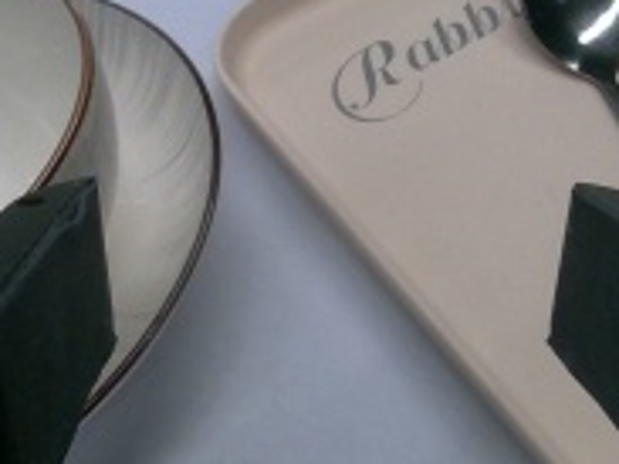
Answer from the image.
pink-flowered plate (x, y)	not in view
camera proximity the spot at pixel (x=248, y=336) vs the spot at pixel (x=251, y=8)	the spot at pixel (x=248, y=336)
plate position in the image	(x=170, y=157)
the spot at pixel (x=329, y=418) depth estimate	18.3 cm
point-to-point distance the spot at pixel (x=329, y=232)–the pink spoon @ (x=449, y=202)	no pink spoon in this image
